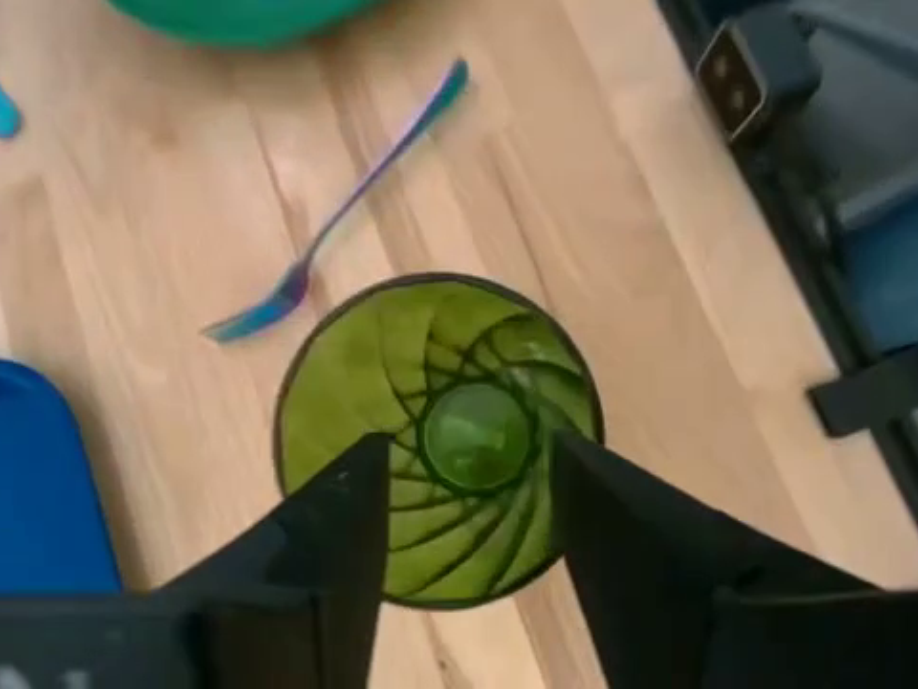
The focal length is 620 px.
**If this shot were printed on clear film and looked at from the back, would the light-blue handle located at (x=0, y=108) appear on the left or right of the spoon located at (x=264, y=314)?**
right

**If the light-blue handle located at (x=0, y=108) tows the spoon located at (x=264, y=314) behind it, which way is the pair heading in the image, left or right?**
left

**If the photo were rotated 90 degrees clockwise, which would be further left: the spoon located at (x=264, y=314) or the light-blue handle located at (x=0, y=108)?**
the spoon

